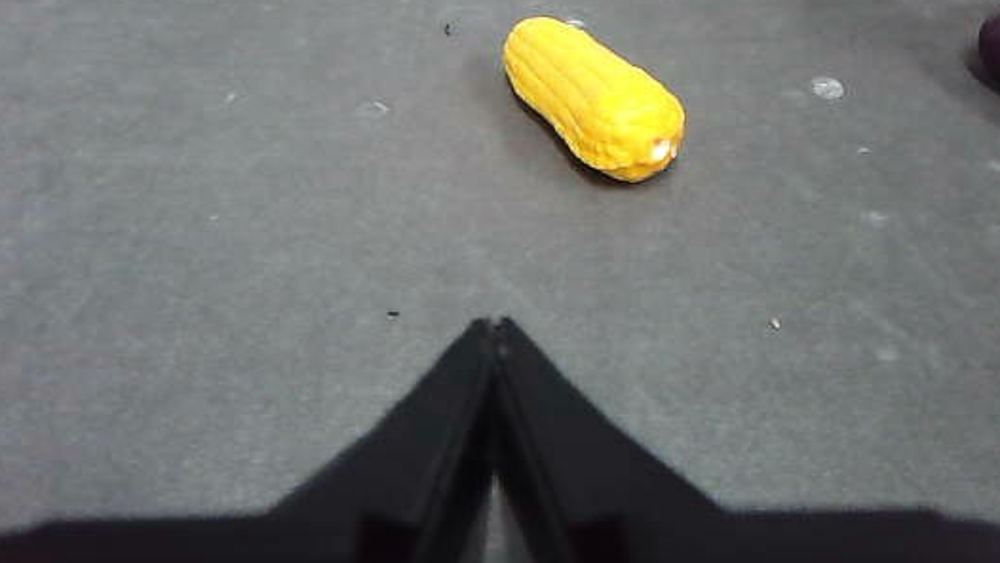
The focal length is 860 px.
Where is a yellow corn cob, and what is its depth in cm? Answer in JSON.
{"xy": [592, 99], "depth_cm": 36.7}
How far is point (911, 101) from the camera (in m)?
0.43
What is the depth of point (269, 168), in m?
0.39
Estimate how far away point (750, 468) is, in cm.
25.2
